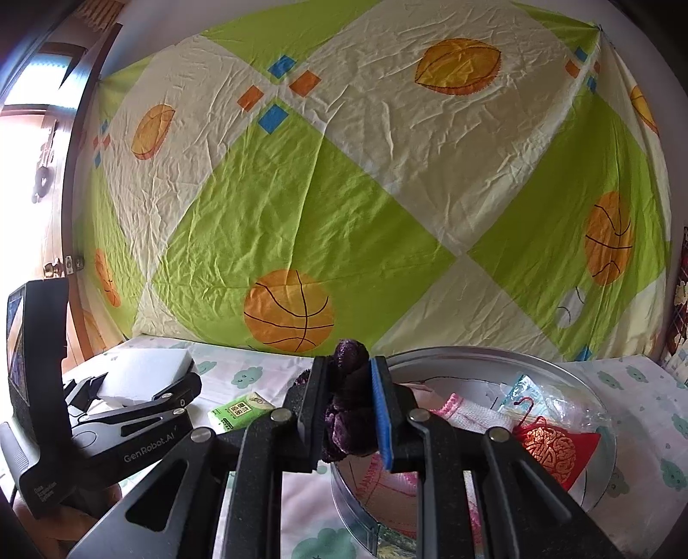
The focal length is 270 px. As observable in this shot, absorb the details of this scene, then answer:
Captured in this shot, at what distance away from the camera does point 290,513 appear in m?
0.157

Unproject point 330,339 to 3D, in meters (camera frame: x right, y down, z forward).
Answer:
(-0.027, 0.068, 0.411)

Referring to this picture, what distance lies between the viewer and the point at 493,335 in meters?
0.366

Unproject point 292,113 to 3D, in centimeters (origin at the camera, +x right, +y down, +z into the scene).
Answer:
(-7.7, -25.8, 30.3)

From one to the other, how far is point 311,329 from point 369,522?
316 millimetres

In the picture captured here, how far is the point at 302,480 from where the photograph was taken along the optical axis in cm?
19.4

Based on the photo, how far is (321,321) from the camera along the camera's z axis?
0.394 m

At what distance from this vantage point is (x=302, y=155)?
1.043 ft

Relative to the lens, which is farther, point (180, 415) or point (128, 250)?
point (128, 250)

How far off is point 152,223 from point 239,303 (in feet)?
0.822

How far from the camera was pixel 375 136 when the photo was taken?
0.973ft

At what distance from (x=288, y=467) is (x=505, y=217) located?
0.368 meters

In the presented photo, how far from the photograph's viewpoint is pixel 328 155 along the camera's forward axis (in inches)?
12.31

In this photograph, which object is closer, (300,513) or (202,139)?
(300,513)

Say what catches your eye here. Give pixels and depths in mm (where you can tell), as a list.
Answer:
- sponge [142,374]: 154 mm
- red embroidered pouch [559,447]
- dark purple fuzzy scrunchie [348,413]: 99 mm
- green tissue pack [241,409]: 256 mm
- round metal tin [482,361]: 302 mm

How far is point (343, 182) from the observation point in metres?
0.320

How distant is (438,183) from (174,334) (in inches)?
22.35
